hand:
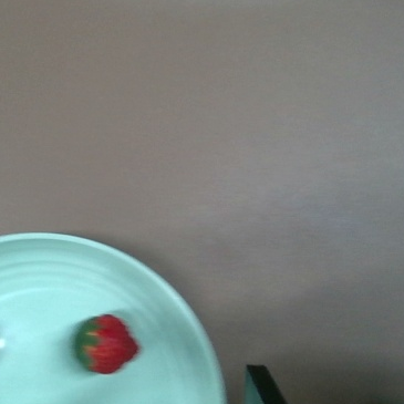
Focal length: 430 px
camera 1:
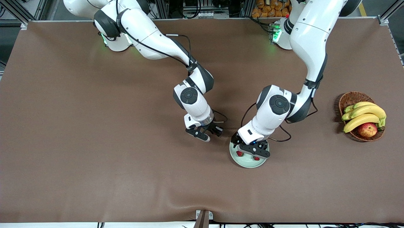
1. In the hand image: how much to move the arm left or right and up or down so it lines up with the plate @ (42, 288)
left by 4.9 cm, up by 1.9 cm
